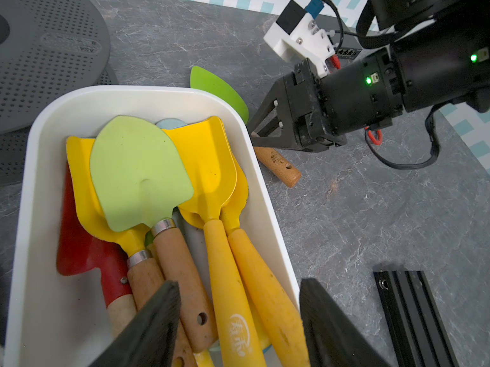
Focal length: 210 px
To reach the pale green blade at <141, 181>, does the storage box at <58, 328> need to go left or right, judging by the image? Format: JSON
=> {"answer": "right"}
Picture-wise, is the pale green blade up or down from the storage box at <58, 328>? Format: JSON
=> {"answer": "up"}
